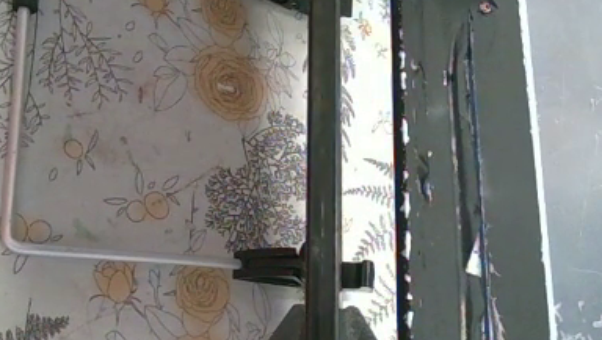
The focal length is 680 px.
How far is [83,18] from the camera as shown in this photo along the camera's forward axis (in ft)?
1.019

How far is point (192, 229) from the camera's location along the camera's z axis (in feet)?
1.002

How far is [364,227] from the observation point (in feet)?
1.195

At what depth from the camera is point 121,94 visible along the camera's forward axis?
1.013 ft

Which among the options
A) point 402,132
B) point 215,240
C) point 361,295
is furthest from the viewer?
point 402,132

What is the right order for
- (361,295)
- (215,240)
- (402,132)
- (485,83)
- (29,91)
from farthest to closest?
(485,83), (402,132), (361,295), (215,240), (29,91)

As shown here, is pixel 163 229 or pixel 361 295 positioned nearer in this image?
pixel 163 229

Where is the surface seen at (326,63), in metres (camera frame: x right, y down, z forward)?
(0.005, -0.019, 0.121)

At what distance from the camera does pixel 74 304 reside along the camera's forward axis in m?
0.267

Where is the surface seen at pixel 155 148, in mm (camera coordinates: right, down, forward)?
(-65, -9, 309)

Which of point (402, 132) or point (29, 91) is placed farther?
point (402, 132)

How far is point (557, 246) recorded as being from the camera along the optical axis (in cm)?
44.9

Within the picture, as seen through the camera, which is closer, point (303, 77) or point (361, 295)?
point (361, 295)

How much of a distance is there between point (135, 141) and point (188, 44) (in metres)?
0.061

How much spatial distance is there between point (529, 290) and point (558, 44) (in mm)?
214

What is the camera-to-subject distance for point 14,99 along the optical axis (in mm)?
280

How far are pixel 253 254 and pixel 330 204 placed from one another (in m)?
0.190

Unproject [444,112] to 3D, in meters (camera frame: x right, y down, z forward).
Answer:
(0.091, -0.036, 0.427)

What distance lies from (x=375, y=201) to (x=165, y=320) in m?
0.141

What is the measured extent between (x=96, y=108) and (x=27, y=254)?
2.80 inches

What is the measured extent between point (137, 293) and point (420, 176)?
0.188 m

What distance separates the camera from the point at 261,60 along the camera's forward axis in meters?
0.359

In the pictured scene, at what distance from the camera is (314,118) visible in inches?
4.68
